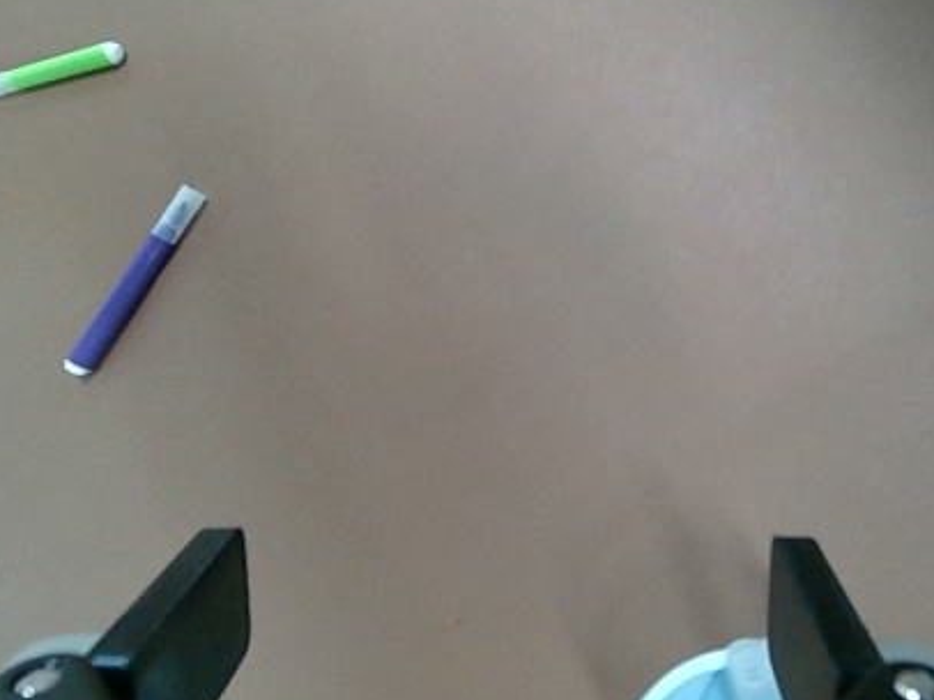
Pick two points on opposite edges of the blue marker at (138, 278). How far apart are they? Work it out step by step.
Physical size ≈ 13.0 cm
Edge pixels: (75, 374), (196, 192)
Size in pixels = √((196 − 75)² + (374 − 192)²) = 219 px
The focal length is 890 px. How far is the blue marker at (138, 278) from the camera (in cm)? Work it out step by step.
Distance from the camera = focal length × physical size ÷ size in pixels = 890 × 13.0 ÷ 219 = 52.8 cm
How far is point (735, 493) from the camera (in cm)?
39.0
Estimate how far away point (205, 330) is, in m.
0.520
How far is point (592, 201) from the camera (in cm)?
45.8
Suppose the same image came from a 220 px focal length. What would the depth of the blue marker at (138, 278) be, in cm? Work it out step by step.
Distance from the camera = focal length × physical size ÷ size in pixels = 220 × 13.0 ÷ 219 = 13.1 cm
